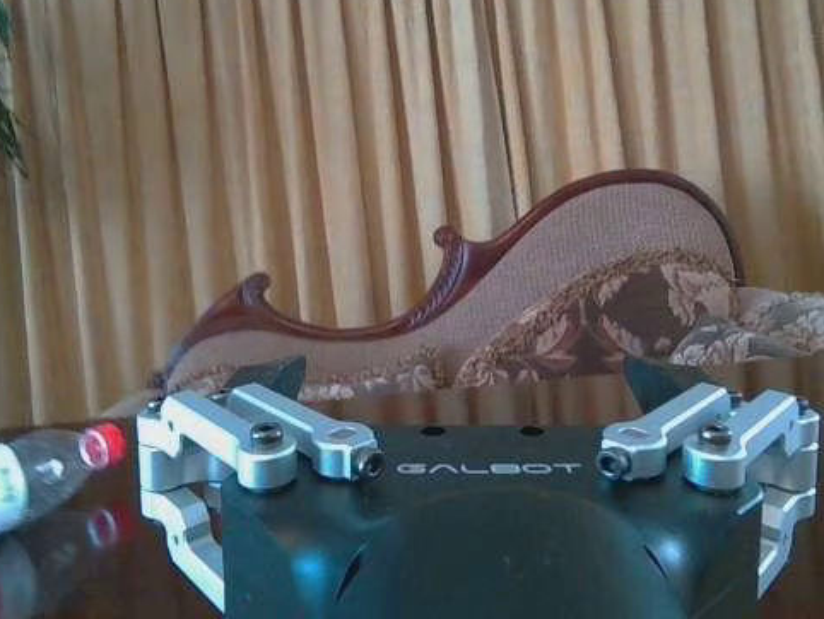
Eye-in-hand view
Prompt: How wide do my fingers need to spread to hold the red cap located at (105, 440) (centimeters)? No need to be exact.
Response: 3

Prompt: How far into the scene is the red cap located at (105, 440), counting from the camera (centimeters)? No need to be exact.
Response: 52

